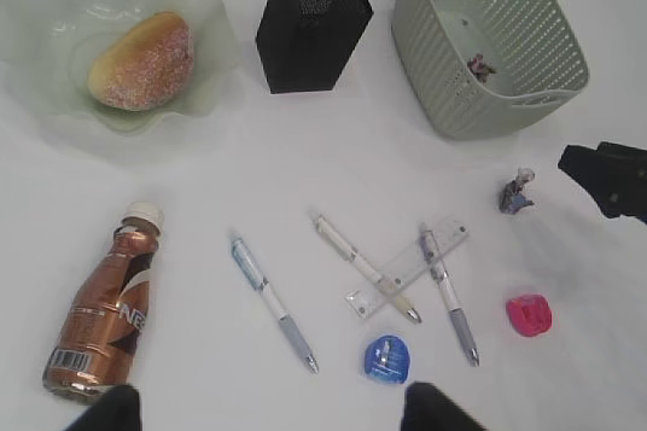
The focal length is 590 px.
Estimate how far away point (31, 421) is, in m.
0.448
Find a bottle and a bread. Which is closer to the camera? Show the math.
Bottle: pixel (89, 361), depth ≈ 41.8 cm
Bread: pixel (146, 67), depth ≈ 52.3 cm
Compare the depths: 41.8 < 52.3
Closer to the camera: bottle
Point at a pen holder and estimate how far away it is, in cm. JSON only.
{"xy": [307, 39], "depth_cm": 55.4}
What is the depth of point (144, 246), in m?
0.474
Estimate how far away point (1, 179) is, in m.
0.513
